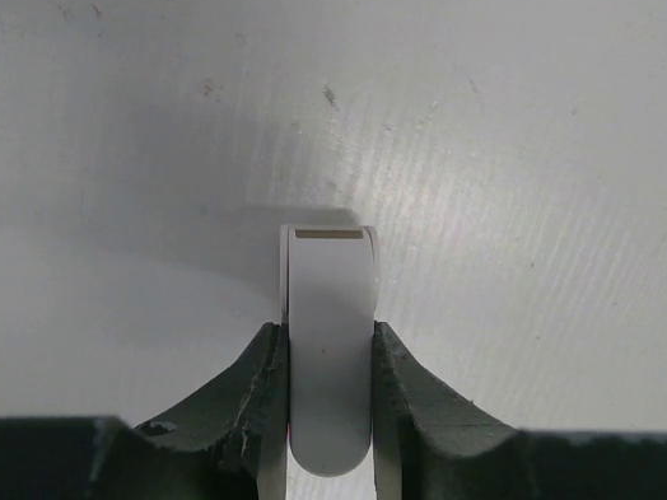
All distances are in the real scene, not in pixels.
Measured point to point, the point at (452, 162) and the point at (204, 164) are 7.6 centimeters apart.
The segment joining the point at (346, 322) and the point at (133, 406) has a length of 8.5 centimeters.
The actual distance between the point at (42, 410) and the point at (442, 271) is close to 13.8 centimeters.
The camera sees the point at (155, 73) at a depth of 13.9 centimeters.
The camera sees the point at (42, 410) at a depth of 15.7 centimeters.
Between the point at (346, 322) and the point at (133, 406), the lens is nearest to the point at (346, 322).
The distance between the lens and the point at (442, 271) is 16.7 centimeters.
